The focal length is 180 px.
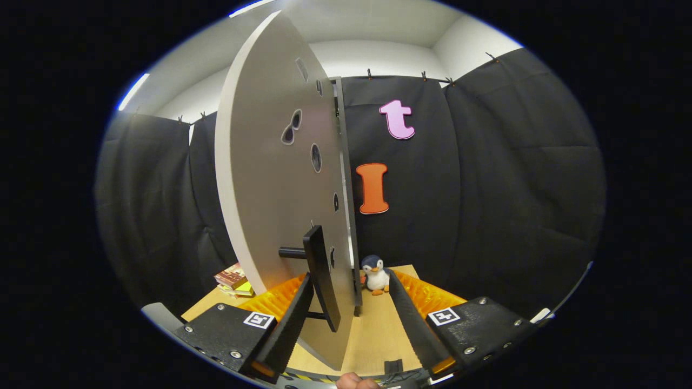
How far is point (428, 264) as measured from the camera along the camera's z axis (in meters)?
0.988

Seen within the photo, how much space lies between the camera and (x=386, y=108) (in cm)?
87.2

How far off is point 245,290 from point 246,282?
7.1 centimetres

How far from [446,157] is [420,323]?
40.80 inches

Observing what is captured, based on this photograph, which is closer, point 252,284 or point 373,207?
point 252,284

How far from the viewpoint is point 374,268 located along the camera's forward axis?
66.7cm

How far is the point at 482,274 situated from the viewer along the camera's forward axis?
0.799 meters

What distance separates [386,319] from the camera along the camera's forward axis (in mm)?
495

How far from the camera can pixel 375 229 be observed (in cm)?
98.6

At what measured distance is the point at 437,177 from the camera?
2.997ft

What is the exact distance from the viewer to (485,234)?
80.4 centimetres

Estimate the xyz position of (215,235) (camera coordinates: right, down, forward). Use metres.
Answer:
(-0.969, 0.277, 0.971)

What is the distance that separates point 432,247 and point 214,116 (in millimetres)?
1900

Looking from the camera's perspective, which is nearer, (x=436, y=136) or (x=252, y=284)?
(x=252, y=284)

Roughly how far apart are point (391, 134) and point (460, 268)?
1068 millimetres

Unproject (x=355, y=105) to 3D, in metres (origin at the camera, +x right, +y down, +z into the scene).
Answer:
(0.025, -0.638, 0.887)

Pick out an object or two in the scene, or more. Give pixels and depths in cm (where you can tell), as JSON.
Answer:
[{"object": "shoe cabinet door", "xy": [275, 178]}, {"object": "toy penguin", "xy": [375, 275], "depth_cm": 66.9}]
